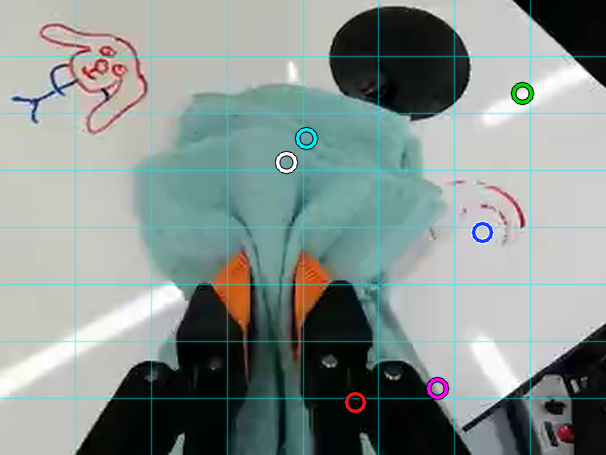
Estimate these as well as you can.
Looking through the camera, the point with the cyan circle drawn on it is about 21.3cm away.
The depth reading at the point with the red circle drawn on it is 12.1cm.
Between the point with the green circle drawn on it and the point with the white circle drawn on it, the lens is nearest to the point with the white circle drawn on it.
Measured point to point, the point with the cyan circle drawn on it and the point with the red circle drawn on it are 13.5cm apart.
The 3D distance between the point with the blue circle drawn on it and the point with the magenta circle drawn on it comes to 8.6cm.
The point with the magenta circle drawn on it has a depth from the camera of 20.6cm.
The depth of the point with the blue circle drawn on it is 23.0cm.
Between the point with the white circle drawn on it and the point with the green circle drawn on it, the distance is 16.6cm.
